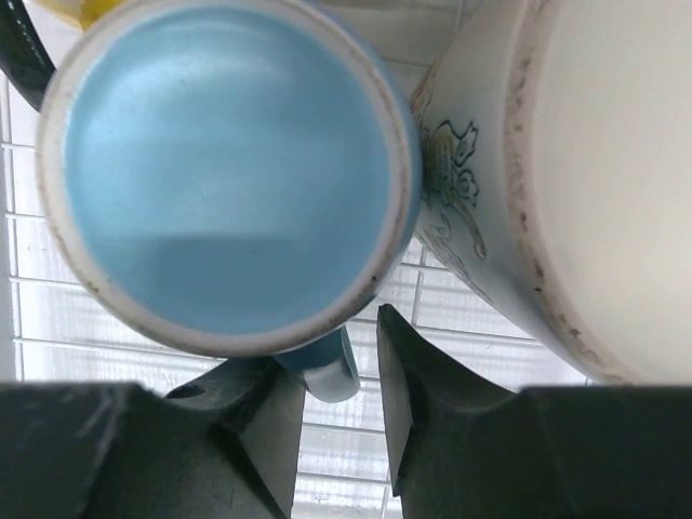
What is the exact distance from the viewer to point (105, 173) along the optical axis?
7.3cm

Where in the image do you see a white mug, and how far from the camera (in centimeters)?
(562, 184), 5.7 centimeters

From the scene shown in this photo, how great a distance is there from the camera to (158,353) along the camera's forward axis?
22.3 centimetres

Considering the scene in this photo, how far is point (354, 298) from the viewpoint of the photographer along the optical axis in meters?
0.078

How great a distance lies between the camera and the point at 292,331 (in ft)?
0.256

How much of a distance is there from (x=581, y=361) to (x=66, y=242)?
9.0 centimetres

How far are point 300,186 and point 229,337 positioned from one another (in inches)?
1.21

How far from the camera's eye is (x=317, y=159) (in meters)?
0.074

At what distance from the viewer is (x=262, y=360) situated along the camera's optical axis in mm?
93

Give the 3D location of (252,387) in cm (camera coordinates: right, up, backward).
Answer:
(-1.7, -2.3, -7.6)

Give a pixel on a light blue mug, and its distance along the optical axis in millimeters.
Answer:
(227, 173), 74 millimeters

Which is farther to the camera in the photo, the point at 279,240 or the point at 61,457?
the point at 279,240

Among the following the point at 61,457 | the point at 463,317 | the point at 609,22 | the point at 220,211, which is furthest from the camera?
the point at 463,317

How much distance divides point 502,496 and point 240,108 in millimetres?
67

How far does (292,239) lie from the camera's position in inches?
3.00

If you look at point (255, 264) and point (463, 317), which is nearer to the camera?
point (255, 264)

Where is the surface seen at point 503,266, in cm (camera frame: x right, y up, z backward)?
(2.6, -0.1, -7.0)

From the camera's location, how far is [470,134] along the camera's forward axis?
6.9 centimetres

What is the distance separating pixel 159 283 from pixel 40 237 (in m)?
0.180
